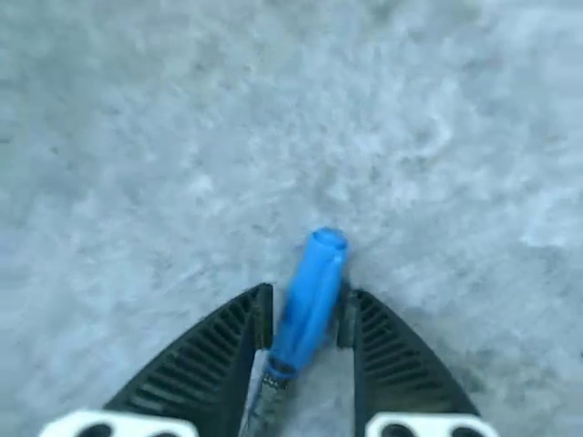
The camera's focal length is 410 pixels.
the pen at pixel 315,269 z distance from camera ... 11 centimeters
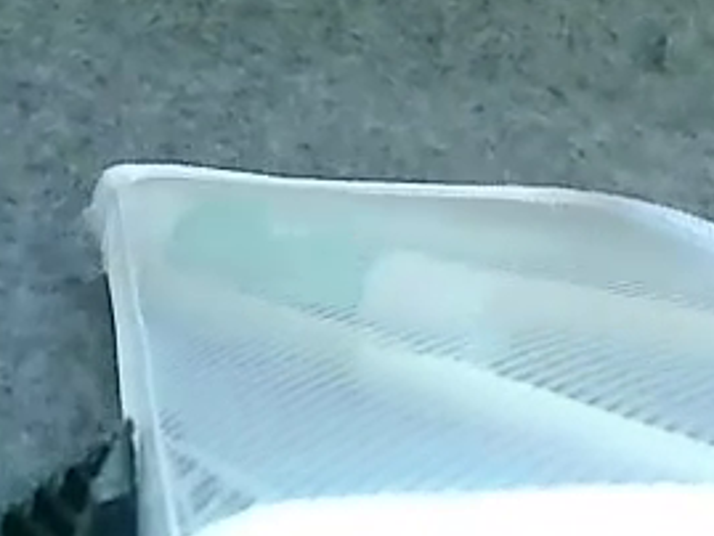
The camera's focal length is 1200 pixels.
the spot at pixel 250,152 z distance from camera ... 33 centimeters
